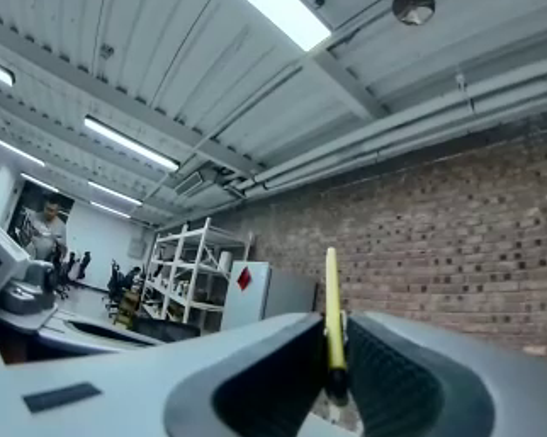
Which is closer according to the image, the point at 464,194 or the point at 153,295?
the point at 464,194

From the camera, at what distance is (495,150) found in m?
1.212

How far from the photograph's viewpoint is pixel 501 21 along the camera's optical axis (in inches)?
32.89

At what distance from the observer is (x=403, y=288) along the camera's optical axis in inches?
60.66

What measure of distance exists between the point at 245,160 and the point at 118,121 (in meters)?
1.711

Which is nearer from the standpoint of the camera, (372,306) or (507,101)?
(507,101)

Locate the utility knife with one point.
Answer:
[332, 313]

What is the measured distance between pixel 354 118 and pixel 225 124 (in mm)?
1346

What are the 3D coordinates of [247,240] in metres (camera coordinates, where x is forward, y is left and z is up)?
(3.202, 0.320, -0.268)

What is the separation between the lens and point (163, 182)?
13.729ft

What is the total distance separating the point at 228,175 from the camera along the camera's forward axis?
349.9 cm

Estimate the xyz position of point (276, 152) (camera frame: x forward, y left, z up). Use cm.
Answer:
(295.4, -1.4, 76.5)

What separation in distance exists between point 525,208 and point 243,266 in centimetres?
196.7

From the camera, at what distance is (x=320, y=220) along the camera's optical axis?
2410 mm

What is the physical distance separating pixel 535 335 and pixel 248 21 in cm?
246.4

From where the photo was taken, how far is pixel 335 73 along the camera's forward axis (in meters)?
1.522

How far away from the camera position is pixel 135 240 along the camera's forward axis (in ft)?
17.918

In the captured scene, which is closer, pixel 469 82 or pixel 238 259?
pixel 469 82
